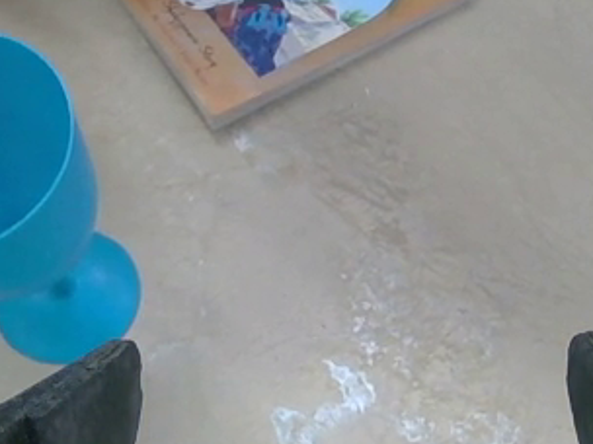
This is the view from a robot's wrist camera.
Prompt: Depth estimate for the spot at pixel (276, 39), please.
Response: 470 mm

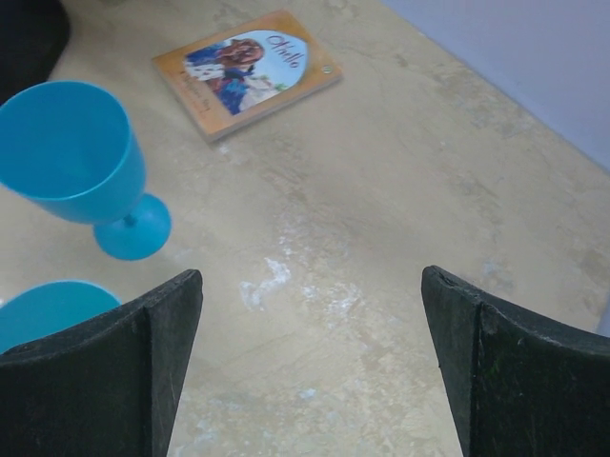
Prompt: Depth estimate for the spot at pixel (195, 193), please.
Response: 407 mm

